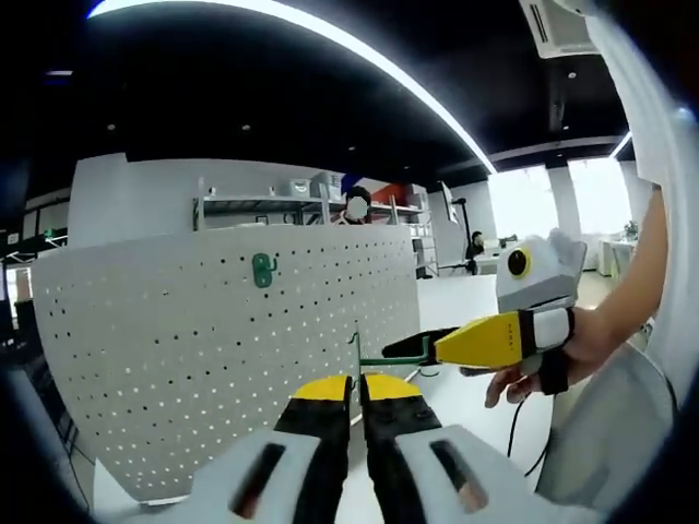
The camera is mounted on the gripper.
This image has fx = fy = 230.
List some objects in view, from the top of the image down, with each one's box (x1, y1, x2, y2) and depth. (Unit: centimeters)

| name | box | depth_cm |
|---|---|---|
| computer monitor | [439, 181, 460, 225] | 199.2 |
| metal storage shelf | [203, 196, 323, 216] | 200.0 |
| green hook | [252, 253, 277, 288] | 28.5 |

